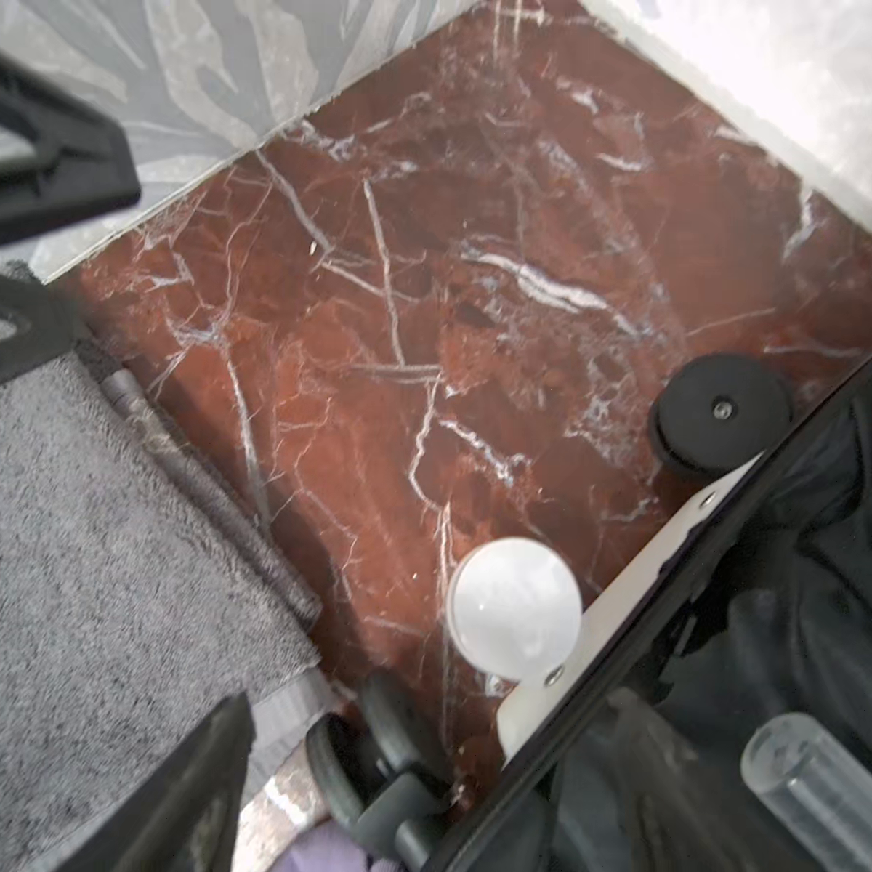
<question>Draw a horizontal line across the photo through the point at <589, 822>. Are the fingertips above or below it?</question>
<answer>above</answer>
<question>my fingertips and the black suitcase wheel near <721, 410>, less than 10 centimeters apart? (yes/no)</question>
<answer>no</answer>
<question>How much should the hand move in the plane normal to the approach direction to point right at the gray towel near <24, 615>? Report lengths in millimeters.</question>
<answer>left: 199 and down: 97</answer>
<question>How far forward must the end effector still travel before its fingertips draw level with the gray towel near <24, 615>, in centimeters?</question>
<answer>12.4</answer>
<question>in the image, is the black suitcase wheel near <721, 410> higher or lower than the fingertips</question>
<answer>higher</answer>
